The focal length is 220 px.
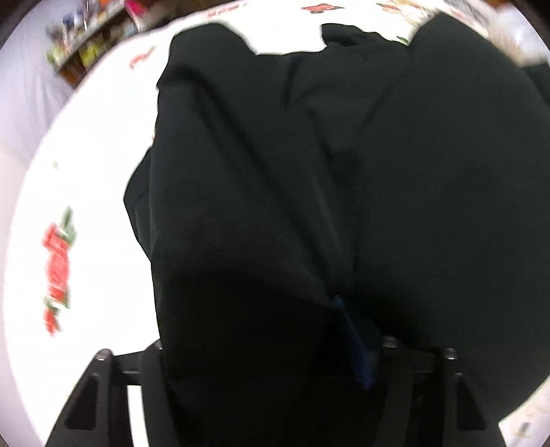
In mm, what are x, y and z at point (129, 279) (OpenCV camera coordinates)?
(-132, 48, 167)

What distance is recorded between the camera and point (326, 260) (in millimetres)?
106

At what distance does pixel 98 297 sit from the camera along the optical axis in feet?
0.548

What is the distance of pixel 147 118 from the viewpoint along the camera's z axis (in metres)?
0.253

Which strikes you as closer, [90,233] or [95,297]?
[95,297]

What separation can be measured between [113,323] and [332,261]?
201mm

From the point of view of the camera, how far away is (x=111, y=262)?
17.8 cm

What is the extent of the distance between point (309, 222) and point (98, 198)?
265 mm

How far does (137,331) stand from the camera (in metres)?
0.148

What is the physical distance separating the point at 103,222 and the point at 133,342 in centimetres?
13.9

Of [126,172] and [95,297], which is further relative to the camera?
[126,172]

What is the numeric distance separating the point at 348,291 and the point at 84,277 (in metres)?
0.266

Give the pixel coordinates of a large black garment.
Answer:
(314, 171)

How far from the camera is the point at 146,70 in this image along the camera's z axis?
346mm

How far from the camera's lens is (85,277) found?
0.179 metres

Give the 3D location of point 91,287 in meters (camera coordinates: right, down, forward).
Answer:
(-0.198, 0.064, 0.173)

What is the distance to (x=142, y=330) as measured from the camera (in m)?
0.147
